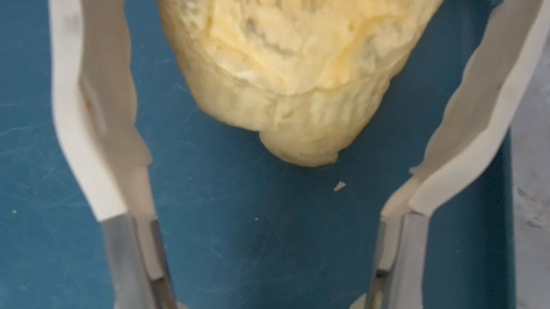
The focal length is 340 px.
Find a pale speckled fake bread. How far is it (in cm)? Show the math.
Pixel: (305, 27)
Edge pixels: (166, 37), (420, 37)
Apparent size = 420 - 166 = 254 px
Actual size ~ 6.7 cm
Distance = focal length * actual size / apparent size = 340 * 6.7 / 254 = 9.0 cm
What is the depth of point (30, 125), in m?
0.14
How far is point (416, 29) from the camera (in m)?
0.09
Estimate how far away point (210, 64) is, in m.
0.09
